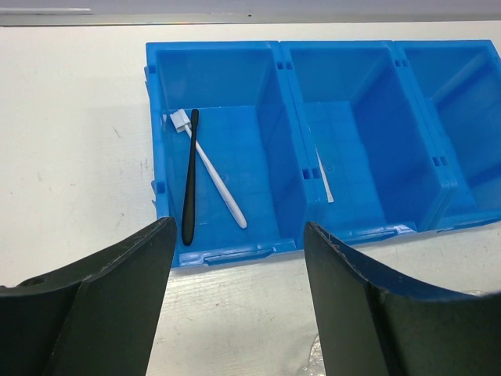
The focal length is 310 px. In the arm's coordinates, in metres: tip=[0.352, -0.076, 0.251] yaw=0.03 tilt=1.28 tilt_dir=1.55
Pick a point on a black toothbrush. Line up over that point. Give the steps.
Black toothbrush: at (189, 207)
Spot straight below the gripper: (216, 280)
Error right in the picture ≈ -0.039 m
Error up in the picture ≈ 0.082 m
Picture right, in the arm's axes = (cos(yaw), sin(yaw)) = (cos(0.03), sin(0.03)) = (1.000, 0.030)
Picture up, in the arm's axes = (-sin(yaw), cos(yaw)) = (-0.030, 1.000)
Move = error right × picture right + error up × picture up = -0.039 × (1.000, 0.030) + 0.082 × (-0.030, 1.000) = (-0.041, 0.081) m
New position = tip + move = (0.352, -0.076) + (-0.041, 0.081) = (0.311, 0.005) m
Distance to move = √((-0.041)² + 0.081²) = 0.091 m
Lined up before the move (within 0.02 m)? 0.091 ≥ 0.02, so no
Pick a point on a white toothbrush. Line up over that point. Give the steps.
White toothbrush: at (180, 119)
Spot straight below the gripper: (216, 280)
Error right in the picture ≈ -0.060 m
Error up in the picture ≈ 0.204 m
Picture right, in the arm's axes = (cos(yaw), sin(yaw)) = (cos(0.03), sin(0.03)) = (1.000, 0.030)
Picture up, in the arm's axes = (-sin(yaw), cos(yaw)) = (-0.030, 1.000)
Move = error right × picture right + error up × picture up = -0.060 × (1.000, 0.030) + 0.204 × (-0.030, 1.000) = (-0.066, 0.202) m
New position = tip + move = (0.352, -0.076) + (-0.066, 0.202) = (0.286, 0.126) m
Distance to move = √((-0.066)² + 0.202²) = 0.213 m
Lined up before the move (within 0.02 m)? 0.213 ≥ 0.02, so no
